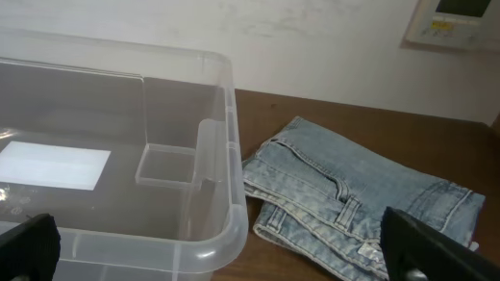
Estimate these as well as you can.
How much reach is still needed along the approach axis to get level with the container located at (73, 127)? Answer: 291 mm
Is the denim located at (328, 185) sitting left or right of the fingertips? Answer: right
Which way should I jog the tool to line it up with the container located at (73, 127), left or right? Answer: left
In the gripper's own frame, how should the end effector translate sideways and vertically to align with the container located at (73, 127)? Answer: left by 176 mm and down by 111 mm
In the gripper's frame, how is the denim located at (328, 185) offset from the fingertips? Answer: right by 135 mm, down by 144 mm and forward by 214 mm
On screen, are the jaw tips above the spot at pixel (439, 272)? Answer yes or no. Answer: yes
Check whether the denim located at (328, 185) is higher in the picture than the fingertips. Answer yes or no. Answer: yes
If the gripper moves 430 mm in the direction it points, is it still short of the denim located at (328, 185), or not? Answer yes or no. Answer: no
